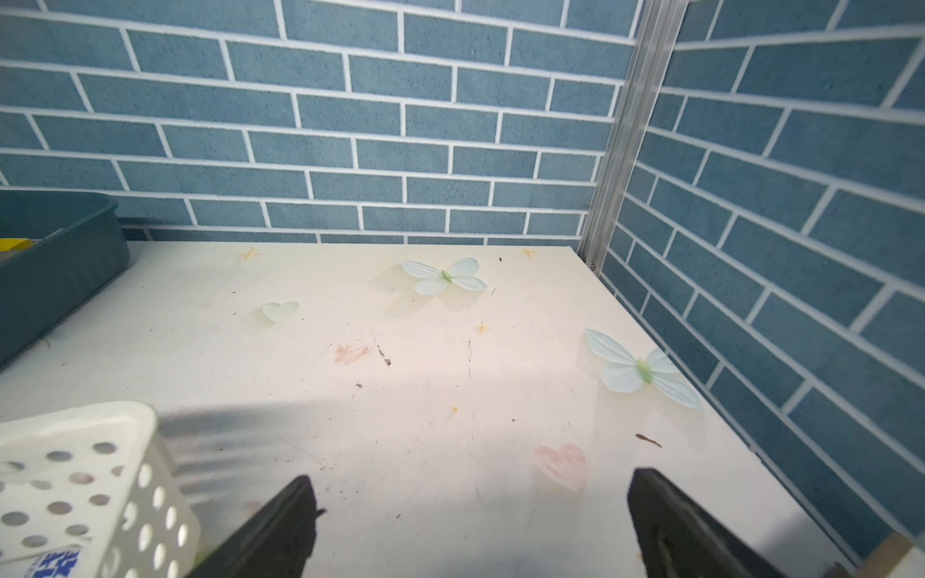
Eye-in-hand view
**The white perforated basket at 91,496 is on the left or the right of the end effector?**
left

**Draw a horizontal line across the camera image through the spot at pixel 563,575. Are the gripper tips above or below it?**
above

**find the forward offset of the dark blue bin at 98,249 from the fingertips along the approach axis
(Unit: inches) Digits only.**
9.6

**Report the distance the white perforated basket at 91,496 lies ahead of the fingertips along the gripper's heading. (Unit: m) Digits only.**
0.032

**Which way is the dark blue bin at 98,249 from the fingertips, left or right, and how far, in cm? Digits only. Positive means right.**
-37.0

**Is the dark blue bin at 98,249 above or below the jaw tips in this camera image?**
above

